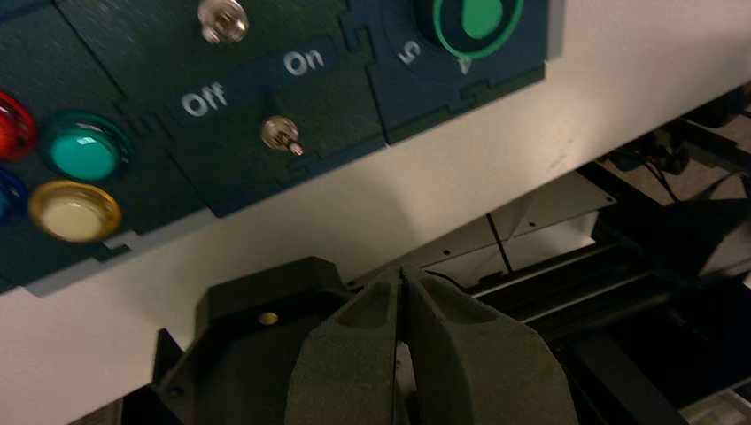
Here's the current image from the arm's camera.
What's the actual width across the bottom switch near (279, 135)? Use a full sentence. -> Width-wise, the bottom switch near (279, 135) comes in at 1.8 centimetres.
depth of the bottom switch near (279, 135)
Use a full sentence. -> The camera sees the bottom switch near (279, 135) at a depth of 18.6 centimetres.
